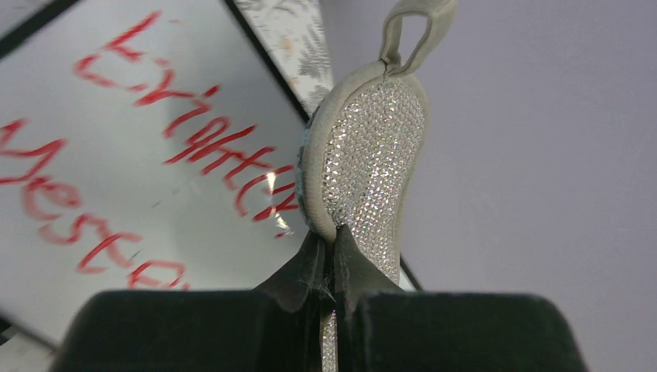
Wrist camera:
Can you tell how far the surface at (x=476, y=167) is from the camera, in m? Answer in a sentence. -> The camera sees the surface at (x=476, y=167) at a depth of 0.419 m.
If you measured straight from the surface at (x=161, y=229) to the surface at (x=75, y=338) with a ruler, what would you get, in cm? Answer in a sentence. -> The straight-line distance between the surface at (x=161, y=229) and the surface at (x=75, y=338) is 16.8 cm.
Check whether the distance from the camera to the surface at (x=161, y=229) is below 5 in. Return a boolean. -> False
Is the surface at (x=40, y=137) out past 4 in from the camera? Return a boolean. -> True
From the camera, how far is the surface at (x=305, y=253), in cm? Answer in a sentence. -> From where the picture was taken, the surface at (x=305, y=253) is about 10.7 cm away.
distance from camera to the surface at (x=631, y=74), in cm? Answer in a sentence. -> The distance from the camera to the surface at (x=631, y=74) is 30.8 cm.
